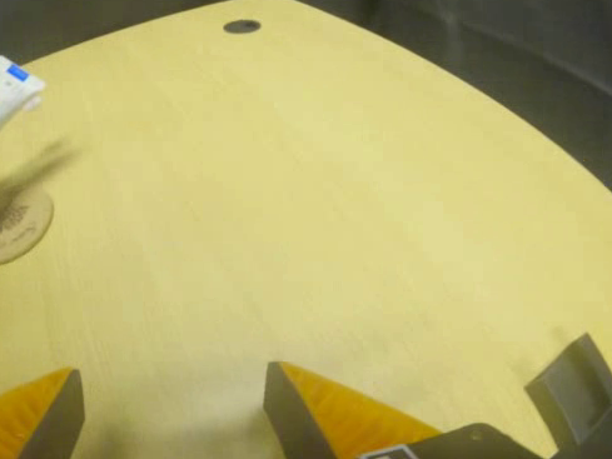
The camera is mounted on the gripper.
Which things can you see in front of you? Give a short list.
Wooden table, coaster, white object with blue patch, grey object, orange-padded gripper fingers
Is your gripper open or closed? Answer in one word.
Open
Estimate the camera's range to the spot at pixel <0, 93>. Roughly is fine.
Around 8 in.
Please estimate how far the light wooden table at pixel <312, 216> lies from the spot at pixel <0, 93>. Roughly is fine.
9 in
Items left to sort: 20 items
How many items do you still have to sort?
I still have 20 items left to sort.
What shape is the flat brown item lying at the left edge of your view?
Round, like a disc
